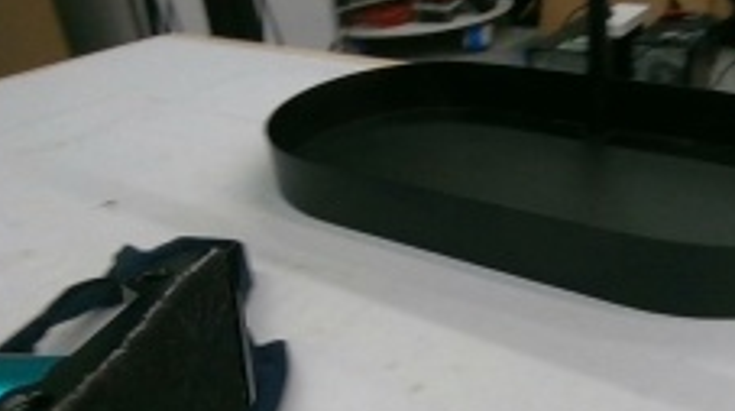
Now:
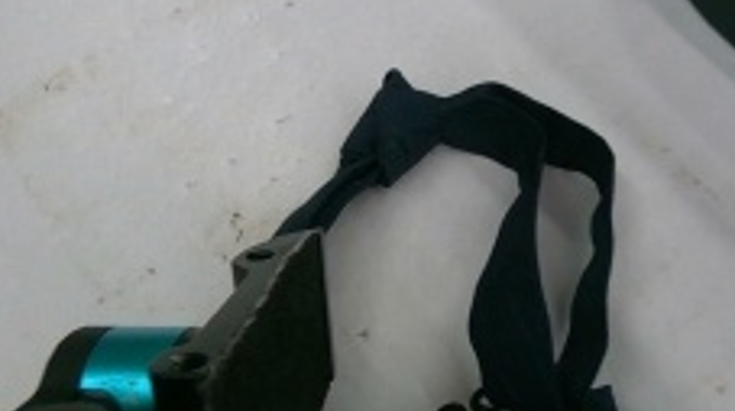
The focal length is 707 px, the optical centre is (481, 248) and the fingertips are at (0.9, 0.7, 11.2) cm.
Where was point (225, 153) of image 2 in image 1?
[14, 318]
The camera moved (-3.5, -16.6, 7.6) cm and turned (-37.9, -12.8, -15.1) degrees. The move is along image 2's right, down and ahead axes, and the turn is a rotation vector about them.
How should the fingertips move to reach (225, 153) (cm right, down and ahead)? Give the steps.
Match in image 1: (14, 318)
Lens distortion: small
Without the rotation = (14, 318) rotated by (37.9, 12.8, 15.1) degrees = (206, -299)
Disparity in y = -299 − 153 = -452 px
Pixels from centre = -299 − 248 = -547 px
Depth = (focal length × move down − pixels from centre × move ahead) ÷ disparity = (707 × (-16.6) − (-547) × 7.6) ÷ (-452) = (-11736.2 − (-4157.2)) ÷ (-452) = -7579 ÷ (-452) = 16.8 cm
Right of the camera = (x − centre x) × depth ÷ focal length = (225 − 481) × 16.8 ÷ 707 = -6.1 cm
Down from the camera = (y − centre y) × depth ÷ focal length = (153 − 248) × 16.8 ÷ 707 = -2.3 cm
Offset = (right, down, depth) − fingertips = (-6.1, -2.3, 16.8) − (0.9, 0.7, 11.2) = (-7.0, -3.0, 5.6) cm
Between the fingers? no
